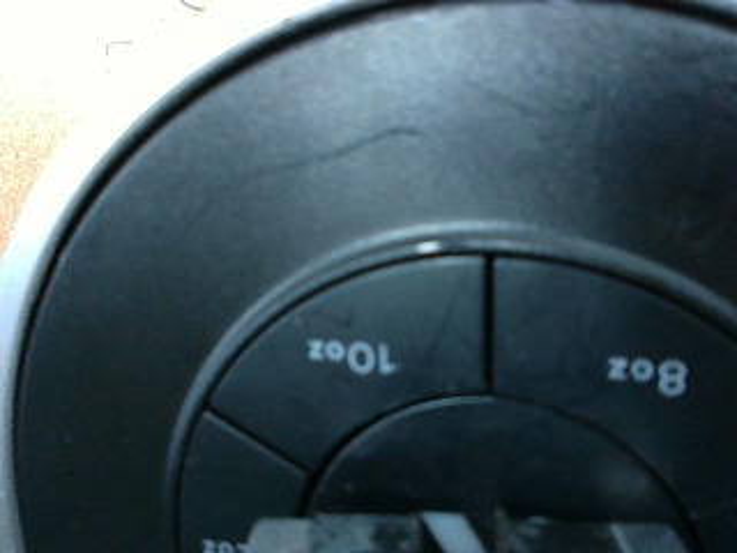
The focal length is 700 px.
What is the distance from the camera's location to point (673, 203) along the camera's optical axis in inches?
2.28

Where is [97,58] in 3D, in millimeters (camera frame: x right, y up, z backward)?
(-160, 122, -401)

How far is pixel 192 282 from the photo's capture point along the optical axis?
70 mm

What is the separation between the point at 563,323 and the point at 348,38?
31 millimetres

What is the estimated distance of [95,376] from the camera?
75mm

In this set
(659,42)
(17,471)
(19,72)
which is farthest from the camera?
(19,72)

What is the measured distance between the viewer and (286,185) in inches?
2.57

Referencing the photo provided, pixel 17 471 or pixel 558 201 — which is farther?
pixel 17 471

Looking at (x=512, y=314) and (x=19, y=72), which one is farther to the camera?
(x=19, y=72)

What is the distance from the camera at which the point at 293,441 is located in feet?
0.23

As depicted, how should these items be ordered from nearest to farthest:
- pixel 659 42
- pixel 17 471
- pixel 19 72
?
pixel 659 42
pixel 17 471
pixel 19 72

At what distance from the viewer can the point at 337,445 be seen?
69mm

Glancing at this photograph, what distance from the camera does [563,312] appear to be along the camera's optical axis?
0.200 ft

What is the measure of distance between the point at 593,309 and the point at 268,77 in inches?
1.38

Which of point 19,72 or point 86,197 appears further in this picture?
point 19,72

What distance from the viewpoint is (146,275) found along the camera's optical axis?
7.1 centimetres

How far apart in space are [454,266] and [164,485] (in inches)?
1.59

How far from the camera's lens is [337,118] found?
0.205ft

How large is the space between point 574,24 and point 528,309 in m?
0.02

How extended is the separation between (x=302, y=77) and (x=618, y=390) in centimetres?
3.9

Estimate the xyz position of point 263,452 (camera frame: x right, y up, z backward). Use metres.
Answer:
(-0.012, -0.018, -0.071)

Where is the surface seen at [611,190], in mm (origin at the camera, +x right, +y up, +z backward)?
(19, 7, -59)
